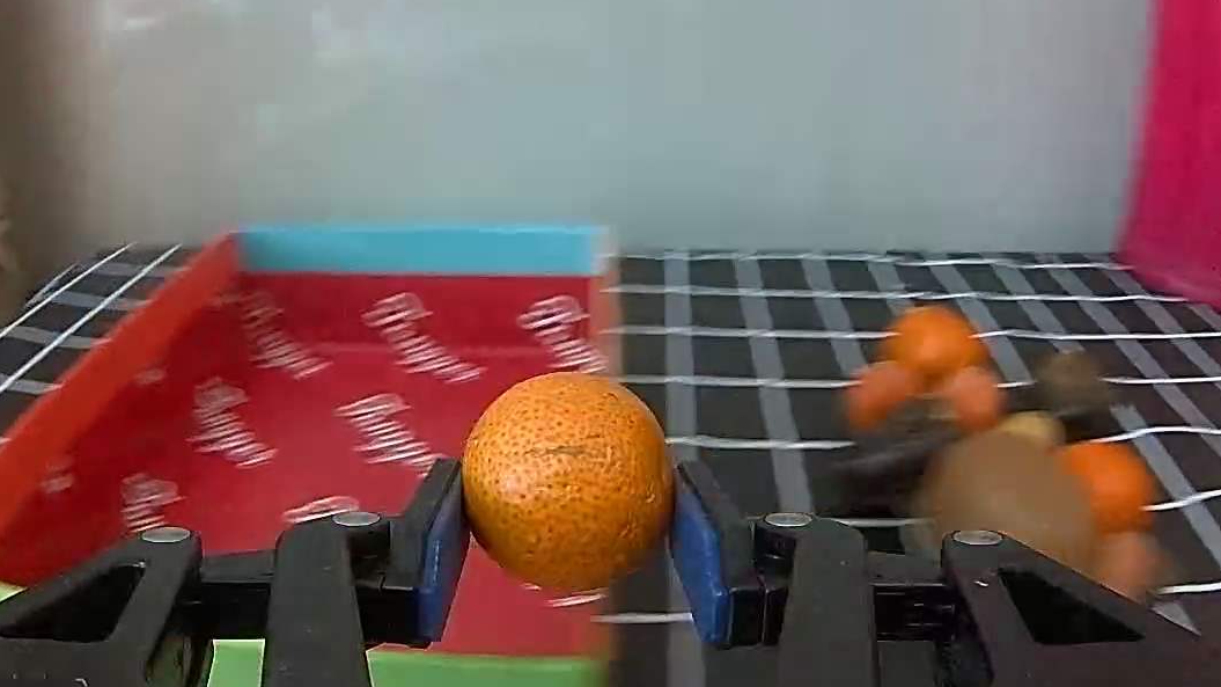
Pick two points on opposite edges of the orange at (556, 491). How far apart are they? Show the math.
Real span ≈ 3.2 cm
Opposite edges: (486, 552), (649, 411)
Span in pixels = √((649 - 486)² + (552 - 411)²) = 216 px
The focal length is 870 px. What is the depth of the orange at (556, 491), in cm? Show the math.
Depth = focal length × real span / span in pixels = 870 × 3.2 / 216 = 12.9 cm
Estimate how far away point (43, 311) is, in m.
0.427
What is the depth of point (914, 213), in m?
0.525
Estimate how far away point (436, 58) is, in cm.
51.9
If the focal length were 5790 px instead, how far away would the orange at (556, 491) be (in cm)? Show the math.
Depth = focal length × real span / span in pixels = 5790 × 3.2 / 216 = 85.8 cm
